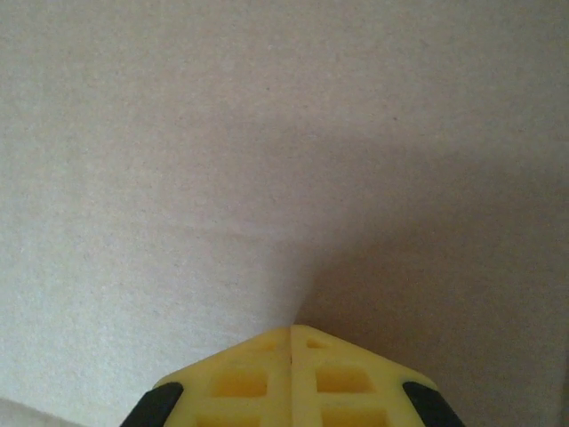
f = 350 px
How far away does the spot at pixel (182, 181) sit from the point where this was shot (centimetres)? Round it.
11
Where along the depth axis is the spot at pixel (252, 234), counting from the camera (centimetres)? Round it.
10
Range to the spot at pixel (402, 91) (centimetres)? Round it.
9
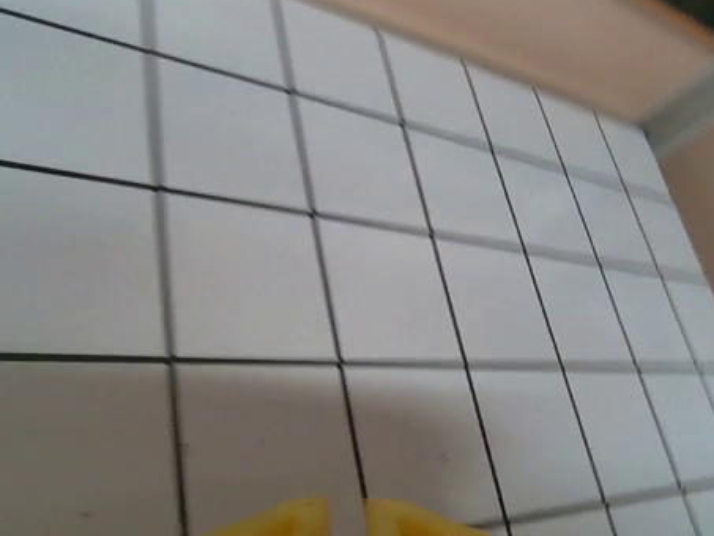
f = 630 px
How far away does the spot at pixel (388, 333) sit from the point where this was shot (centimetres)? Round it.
39
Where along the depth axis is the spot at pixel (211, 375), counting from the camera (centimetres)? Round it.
31
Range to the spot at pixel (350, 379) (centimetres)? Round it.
36
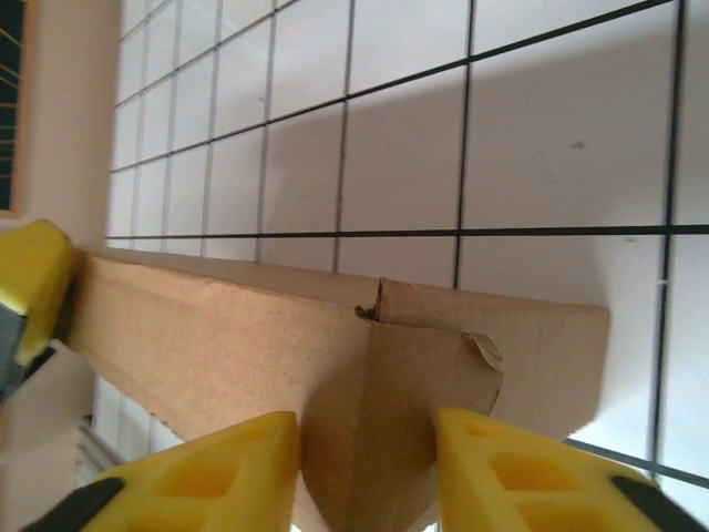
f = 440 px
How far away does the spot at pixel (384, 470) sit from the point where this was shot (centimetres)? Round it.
8
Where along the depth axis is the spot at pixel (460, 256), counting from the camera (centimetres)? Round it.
25
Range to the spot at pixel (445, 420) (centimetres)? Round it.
8
